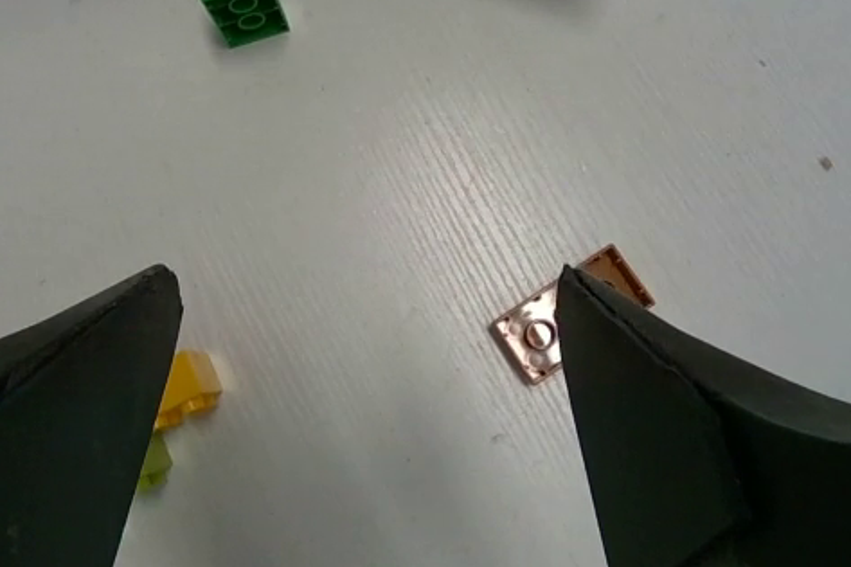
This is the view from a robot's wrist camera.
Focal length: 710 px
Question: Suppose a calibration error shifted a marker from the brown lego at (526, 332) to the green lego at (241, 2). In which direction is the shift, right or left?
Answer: left

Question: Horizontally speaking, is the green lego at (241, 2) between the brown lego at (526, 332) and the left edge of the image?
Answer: yes

